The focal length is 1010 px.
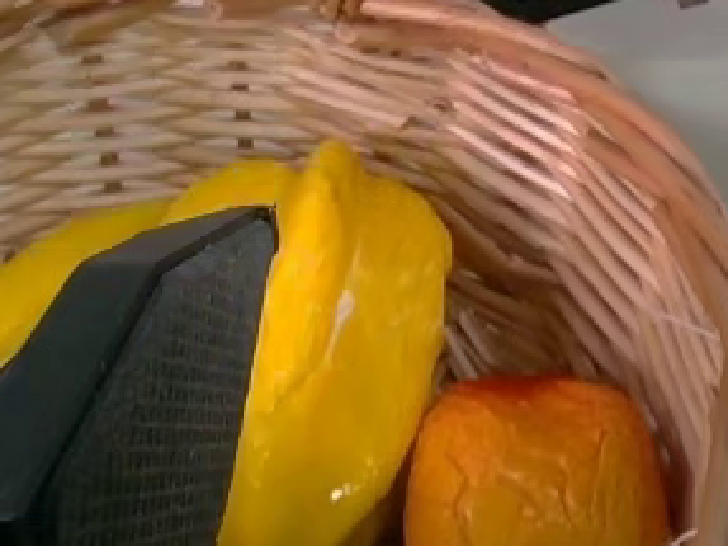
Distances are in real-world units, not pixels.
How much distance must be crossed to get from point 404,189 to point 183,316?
0.479 ft

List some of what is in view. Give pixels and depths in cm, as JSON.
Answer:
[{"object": "small orange fruit", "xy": [531, 511], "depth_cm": 17.4}]

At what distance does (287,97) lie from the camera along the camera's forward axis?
9.21 inches

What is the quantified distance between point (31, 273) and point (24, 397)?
17.2 centimetres

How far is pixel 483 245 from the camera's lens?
231 millimetres

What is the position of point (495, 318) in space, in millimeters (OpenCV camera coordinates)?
(32, 11, 241)

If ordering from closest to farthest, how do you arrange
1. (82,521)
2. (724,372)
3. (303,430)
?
(82,521) < (724,372) < (303,430)

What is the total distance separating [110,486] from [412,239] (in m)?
0.148

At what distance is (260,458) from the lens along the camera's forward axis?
18.9 centimetres

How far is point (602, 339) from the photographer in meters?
0.207

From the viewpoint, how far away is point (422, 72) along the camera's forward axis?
21.4 cm

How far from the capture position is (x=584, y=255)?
20.6 centimetres

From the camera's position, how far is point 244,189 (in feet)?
0.746

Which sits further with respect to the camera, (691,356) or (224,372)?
(691,356)

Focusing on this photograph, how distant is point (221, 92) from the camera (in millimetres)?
236

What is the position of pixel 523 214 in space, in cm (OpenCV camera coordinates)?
(3.5, -1.3, 21.9)

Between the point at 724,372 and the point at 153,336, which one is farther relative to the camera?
the point at 724,372

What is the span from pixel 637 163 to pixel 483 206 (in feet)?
0.190
